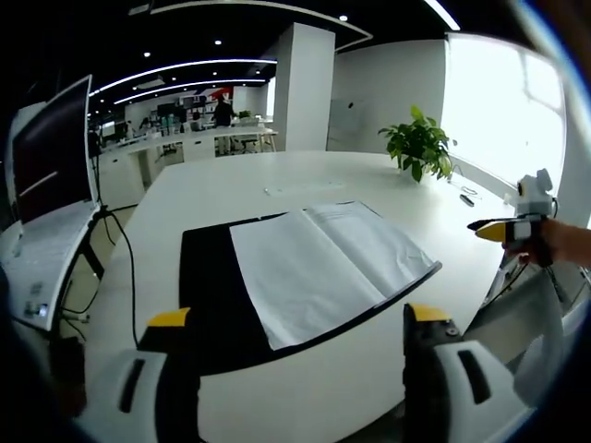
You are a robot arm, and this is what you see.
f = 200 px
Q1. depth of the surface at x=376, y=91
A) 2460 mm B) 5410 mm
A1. A

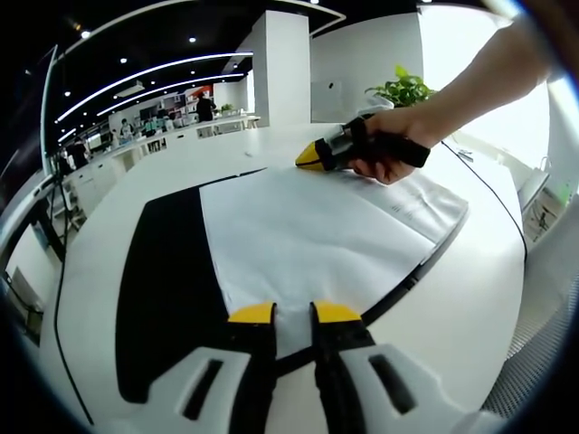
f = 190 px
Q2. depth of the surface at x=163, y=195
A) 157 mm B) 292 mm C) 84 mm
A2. B

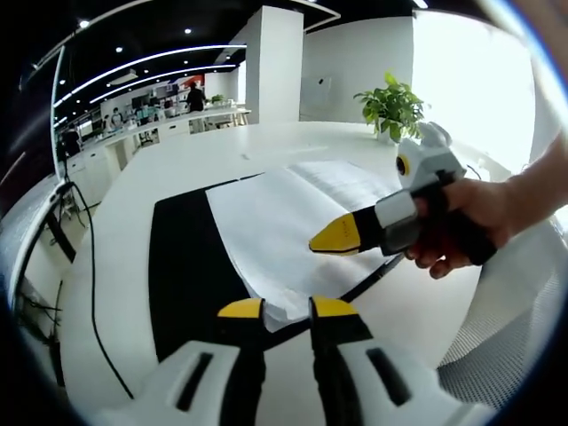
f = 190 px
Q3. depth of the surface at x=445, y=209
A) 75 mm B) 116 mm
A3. B

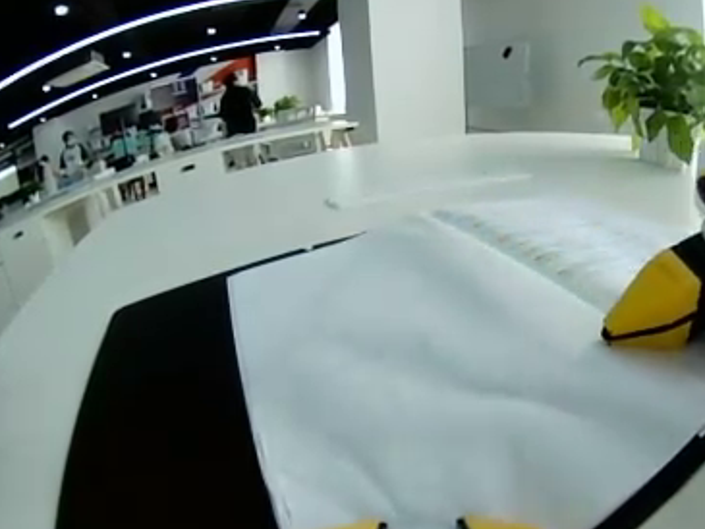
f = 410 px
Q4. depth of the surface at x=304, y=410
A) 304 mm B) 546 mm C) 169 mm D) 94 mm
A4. C

